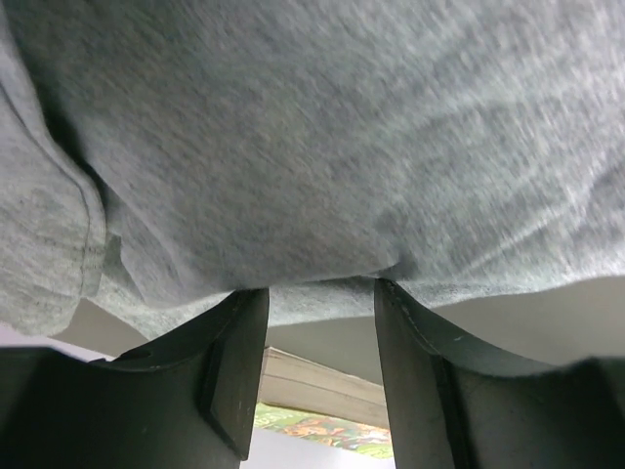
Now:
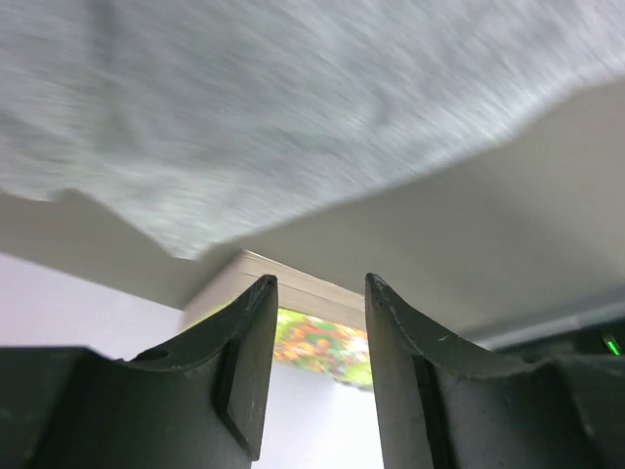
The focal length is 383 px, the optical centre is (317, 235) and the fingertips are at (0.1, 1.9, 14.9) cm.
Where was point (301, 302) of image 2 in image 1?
[322, 402]
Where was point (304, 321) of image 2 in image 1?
[323, 418]
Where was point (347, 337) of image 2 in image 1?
[366, 430]
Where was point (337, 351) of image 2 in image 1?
[353, 436]
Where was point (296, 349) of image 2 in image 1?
[309, 430]
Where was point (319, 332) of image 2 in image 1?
[337, 424]
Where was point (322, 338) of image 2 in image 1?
[339, 427]
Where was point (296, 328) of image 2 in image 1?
[313, 420]
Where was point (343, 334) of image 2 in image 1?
[363, 428]
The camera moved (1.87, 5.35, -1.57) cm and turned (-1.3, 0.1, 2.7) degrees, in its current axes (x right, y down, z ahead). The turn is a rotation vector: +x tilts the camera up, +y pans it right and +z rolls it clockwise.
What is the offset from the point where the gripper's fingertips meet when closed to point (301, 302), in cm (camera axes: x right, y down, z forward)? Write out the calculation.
Match in image 1: (322, 402)
Lens distortion: small
Without the rotation = (322, 402) rotated by (1.3, -0.1, -2.7) degrees = (329, 391)
Disparity in y = 391 - 302 = 89 px
Pixels from centre = 391 - 235 = 156 px
Depth = (focal length * move down - pixels from centre * move ahead) / disparity = (383 * 5.35 - 156 * (-1.57)) / 89 = (2049.05 - (-244.92)) / 89 = 2293.97 / 89 = 25.8 cm
Right of the camera = (x - centre x) * depth / focal length = (301 - 317) * 25.8 / 383 = -1.1 cm
Down from the camera = (y - centre y) * depth / focal length = (302 - 235) * 25.8 / 383 = 4.5 cm
From the fingertips = (right, down, depth) - fingertips = (-1.1, 4.5, 25.8) - (0.1, 1.9, 14.9) = (-1.2, 2.6, 10.9) cm
Between the fingers? no
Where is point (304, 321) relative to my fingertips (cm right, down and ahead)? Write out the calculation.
Match in image 1: (323, 418)
Lens distortion: small
Without the rotation = (323, 418) rotated by (1.3, -0.1, -2.7) degrees = (331, 407)
Disparity in y = 407 - 321 = 86 px
Pixels from centre = 407 - 235 = 172 px
Depth = (focal length * move down - pixels from centre * move ahead) / disparity = (383 * 5.35 - 172 * (-1.57)) / 86 = (2049.05 - (-270.04)) / 86 = 2319.09 / 86 = 27.0 cm
Right of the camera = (x - centre x) * depth / focal length = (304 - 317) * 27.0 / 383 = -0.9 cm
Down from the camera = (y - centre y) * depth / focal length = (321 - 235) * 27.0 / 383 = 6.1 cm
From the fingertips = (right, down, depth) - fingertips = (-0.9, 6.1, 27.0) - (0.1, 1.9, 14.9) = (-1.0, 4.2, 12.1) cm
Between the fingers? no
